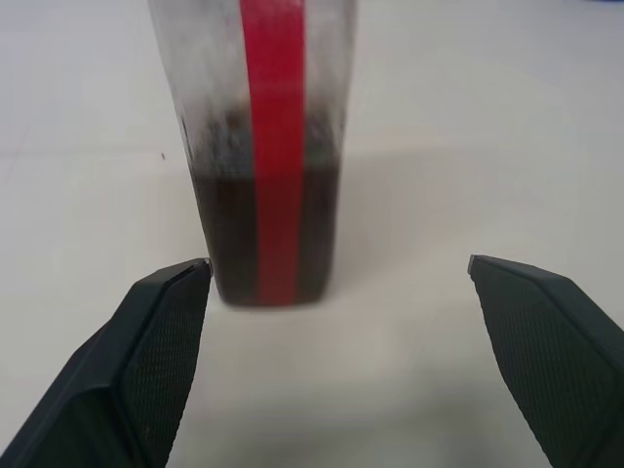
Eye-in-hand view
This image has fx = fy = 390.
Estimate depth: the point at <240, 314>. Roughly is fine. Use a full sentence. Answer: In this image, the depth of the point at <240, 314> is roughly 14 cm.
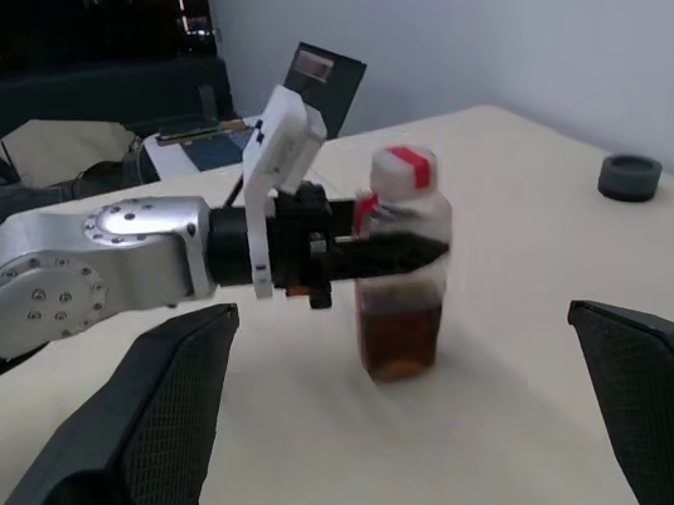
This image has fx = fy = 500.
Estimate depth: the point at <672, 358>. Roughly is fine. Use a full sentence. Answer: In this image, the depth of the point at <672, 358> is roughly 7 cm.
